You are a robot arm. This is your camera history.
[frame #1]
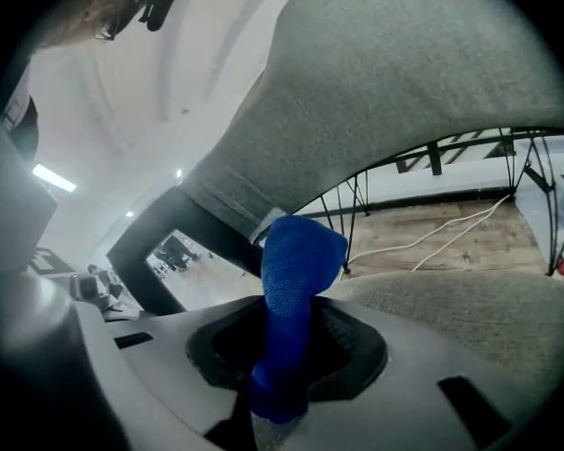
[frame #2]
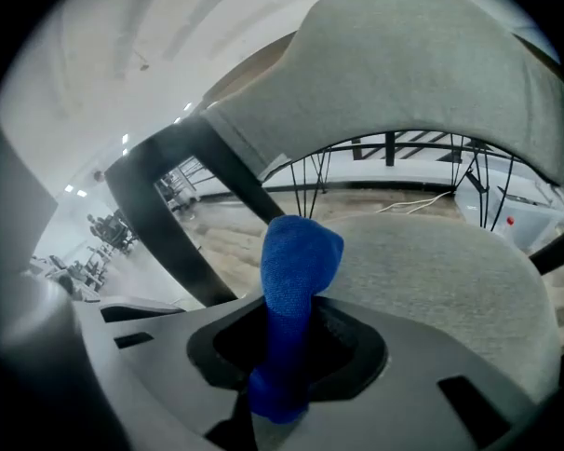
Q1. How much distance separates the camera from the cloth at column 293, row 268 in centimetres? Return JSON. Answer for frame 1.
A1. {"value_cm": 9.1}

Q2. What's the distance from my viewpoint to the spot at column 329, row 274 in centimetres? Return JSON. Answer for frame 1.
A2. {"value_cm": 9.8}

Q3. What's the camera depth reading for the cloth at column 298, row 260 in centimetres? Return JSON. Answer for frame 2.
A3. {"value_cm": 9.3}

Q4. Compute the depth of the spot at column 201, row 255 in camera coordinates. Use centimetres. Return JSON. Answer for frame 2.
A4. {"value_cm": 13.8}

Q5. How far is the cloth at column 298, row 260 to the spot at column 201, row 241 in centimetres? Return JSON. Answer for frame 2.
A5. {"value_cm": 132.7}

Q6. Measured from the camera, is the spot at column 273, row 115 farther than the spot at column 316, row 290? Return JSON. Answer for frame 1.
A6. {"value": true}

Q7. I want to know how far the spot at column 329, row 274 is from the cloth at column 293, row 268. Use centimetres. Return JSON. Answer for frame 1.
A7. {"value_cm": 2.8}

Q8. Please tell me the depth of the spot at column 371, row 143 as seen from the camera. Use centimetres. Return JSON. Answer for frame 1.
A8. {"value_cm": 11.5}

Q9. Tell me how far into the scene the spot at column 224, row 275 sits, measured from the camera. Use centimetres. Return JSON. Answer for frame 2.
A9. {"value_cm": 79.7}

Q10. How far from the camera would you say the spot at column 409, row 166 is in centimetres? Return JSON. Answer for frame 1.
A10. {"value_cm": 148.4}

